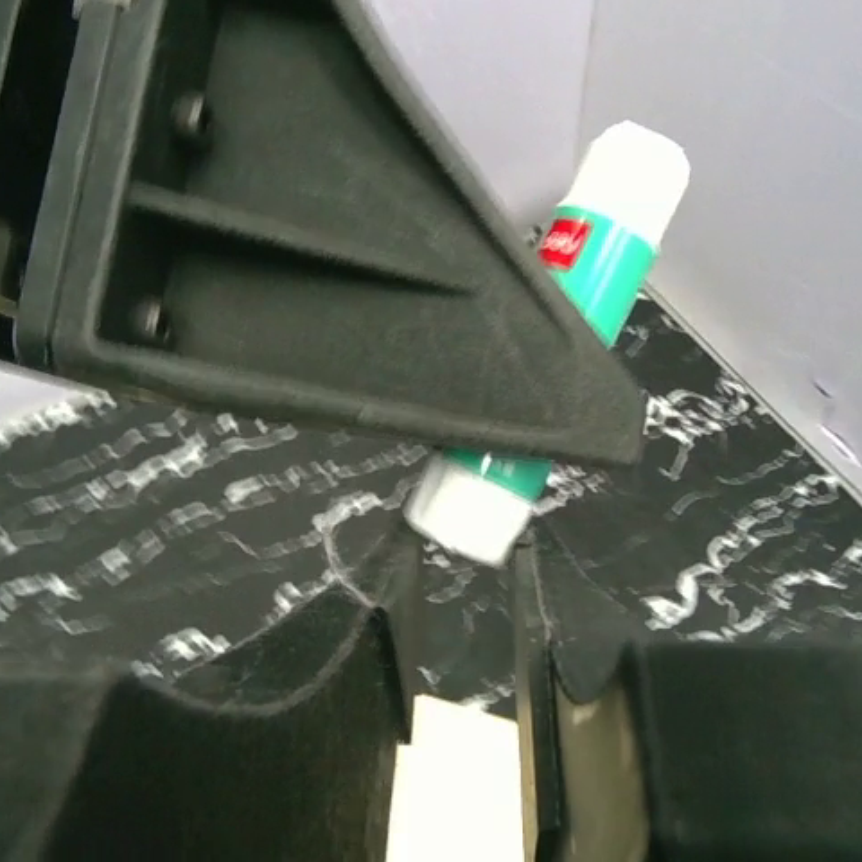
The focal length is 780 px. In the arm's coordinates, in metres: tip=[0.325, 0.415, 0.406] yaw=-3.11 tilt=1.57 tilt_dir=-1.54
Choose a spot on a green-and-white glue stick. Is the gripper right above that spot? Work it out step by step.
Green-and-white glue stick: pixel (591, 252)
Spot straight below the gripper: (468, 531)
Offset right in the image ≈ 0.019 m
Offset up in the image ≈ 0.020 m
Image right, in the arm's axes = (cos(yaw), sin(yaw)) = (cos(-3.11), sin(-3.11)) = (-1.000, -0.032)
Image up, in the arm's axes = (-sin(yaw), cos(yaw)) = (0.032, -1.000)
Move = offset right · image right + offset up · image up = 0.019 · (-1.000, -0.032) + 0.020 · (0.032, -1.000) = (-0.018, -0.021) m
Target = tip + move = (0.325, 0.415) + (-0.018, -0.021) = (0.307, 0.394) m
Distance to move = √((-0.018)² + (-0.021)²) = 0.028 m
Lined up (within 0.02 m)? 0.028 ≥ 0.02, so no
